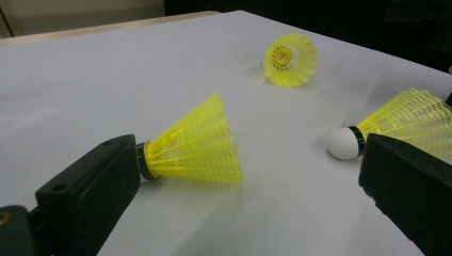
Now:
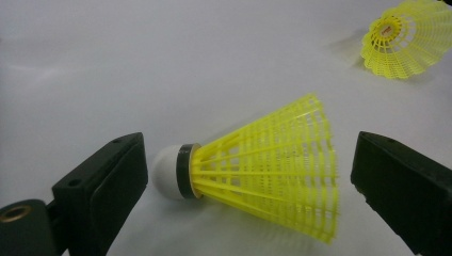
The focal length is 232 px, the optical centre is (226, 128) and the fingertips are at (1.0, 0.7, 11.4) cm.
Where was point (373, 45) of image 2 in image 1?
[275, 67]
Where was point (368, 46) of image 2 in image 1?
[270, 68]
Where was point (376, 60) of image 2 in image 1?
[279, 76]
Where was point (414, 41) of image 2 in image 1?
[299, 60]
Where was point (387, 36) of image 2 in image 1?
[284, 60]
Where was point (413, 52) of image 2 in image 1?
[300, 68]
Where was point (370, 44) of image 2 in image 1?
[272, 66]
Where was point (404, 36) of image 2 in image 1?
[293, 59]
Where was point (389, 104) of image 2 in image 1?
[290, 103]
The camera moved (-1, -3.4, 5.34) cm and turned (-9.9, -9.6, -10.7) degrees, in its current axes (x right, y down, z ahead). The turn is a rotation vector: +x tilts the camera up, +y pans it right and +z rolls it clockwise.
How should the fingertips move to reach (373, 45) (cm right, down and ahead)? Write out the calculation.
Match in image 1: (275, 67)
Lens distortion: small
Corrected for the turn = (275, 67) rotated by (9.9, 9.6, 10.7) degrees = (338, 32)
Parallax in x = 338 - 373 = -35 px
Pixels from centre = 338 - 226 = 112 px
Depth = (focal length · move right - pixels from centre · move ahead) / parallax = (232 · (-1) - 112 · 5.34) / (-35) = (-232 - 598.08) / (-35) = -830.08 / (-35) = 23.7 cm
Right of the camera ≈ 15.2 cm
Down from the camera ≈ -8.6 cm
From the fingertips = (right, down, depth) - fingertips = (15.2, -8.6, 23.7) - (1.0, 0.7, 11.4) = (14.2, -9.3, 12.3) cm
Between the fingers? no
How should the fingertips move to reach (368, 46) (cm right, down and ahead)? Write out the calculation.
Match in image 1: (270, 68)
Lens distortion: small
Corrected for the turn = (270, 68) rotated by (9.9, 9.6, 10.7) degrees = (332, 33)
Parallax in x = 332 - 368 = -36 px
Pixels from centre = 332 - 226 = 106 px
Depth = (focal length · move right - pixels from centre · move ahead) / parallax = (232 · (-1) - 106 · 5.34) / (-36) = (-232 - 566.04) / (-36) = -798.04 / (-36) = 22.2 cm
Right of the camera = (x - centre x) · depth / focal length = (368 - 226) · 22.2 / 232 = 13.6 cm
Down from the camera = (y - centre y) · depth / focal length = (46 - 128) · 22.2 / 232 = -7.8 cm
From the fingertips = (right, down, depth) - fingertips = (13.6, -7.8, 22.2) - (1.0, 0.7, 11.4) = (12.6, -8.5, 10.8) cm
Between the fingers? no
